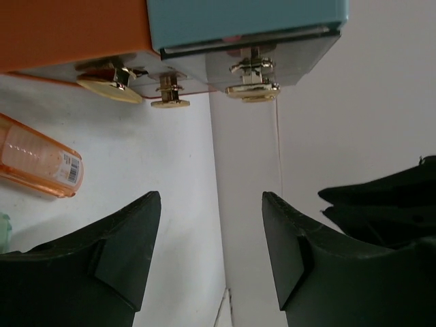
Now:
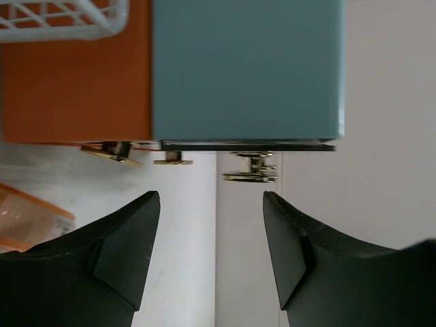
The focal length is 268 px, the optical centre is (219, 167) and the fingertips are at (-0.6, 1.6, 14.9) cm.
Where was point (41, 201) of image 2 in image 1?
[45, 136]
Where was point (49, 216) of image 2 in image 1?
[55, 152]
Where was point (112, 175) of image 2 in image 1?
[111, 121]
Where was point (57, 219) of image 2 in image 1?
[64, 155]
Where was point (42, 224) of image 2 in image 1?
[50, 158]
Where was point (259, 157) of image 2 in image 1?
[261, 67]
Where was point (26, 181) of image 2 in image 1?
[25, 118]
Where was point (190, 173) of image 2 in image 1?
[187, 117]
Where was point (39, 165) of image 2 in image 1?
[36, 104]
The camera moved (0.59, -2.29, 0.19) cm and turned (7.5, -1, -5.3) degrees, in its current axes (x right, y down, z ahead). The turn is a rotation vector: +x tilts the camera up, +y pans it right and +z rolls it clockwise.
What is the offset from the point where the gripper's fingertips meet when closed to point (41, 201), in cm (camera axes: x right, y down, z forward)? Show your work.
In image 1: (45, 136)
Lens distortion: small
Corrected for the turn = (45, 136) rotated by (-7.5, 1, 5.3) degrees = (55, 156)
Disparity in y = 156 - 201 = -45 px
Pixels from centre = 156 - 167 = -11 px
Depth = (focal length × move down - pixels from centre × move ahead) / disparity = (268 × (-2.29) - (-11) × 0.19) / (-45) = (-613.72 - (-2.09)) / (-45) = -611.63 / (-45) = 13.6 cm
Right of the camera ≈ -9.2 cm
Down from the camera ≈ 1.8 cm
Offset = (right, down, depth) - fingertips = (-9.2, 1.8, 13.6) - (-0.6, 1.6, 14.9) = (-8.6, 0.2, -1.3) cm
Would the fingertips close on that exact spot? no
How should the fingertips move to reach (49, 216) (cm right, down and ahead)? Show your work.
In image 1: (55, 152)
Lens distortion: small
Corrected for the turn = (55, 152) rotated by (-7.5, 1, 5.3) degrees = (62, 172)
Disparity in y = 172 - 216 = -44 px
Pixels from centre = 172 - 167 = 5 px
Depth = (focal length × move down - pixels from centre × move ahead) / disparity = (268 × (-2.29) - 5 × 0.19) / (-44) = (-613.72 - 0.95) / (-44) = -614.67 / (-44) = 14.0 cm
Right of the camera = (x - centre x) × depth / focal length = (49 - 219) × 14.0 / 268 = -8.9 cm
Down from the camera = (y - centre y) × depth / focal length = (216 - 167) × 14.0 / 268 = 2.6 cm
Offset = (right, down, depth) - fingertips = (-8.9, 2.6, 14.0) - (-0.6, 1.6, 14.9) = (-8.3, 1.0, -0.9) cm
Would the fingertips close on that exact spot? no
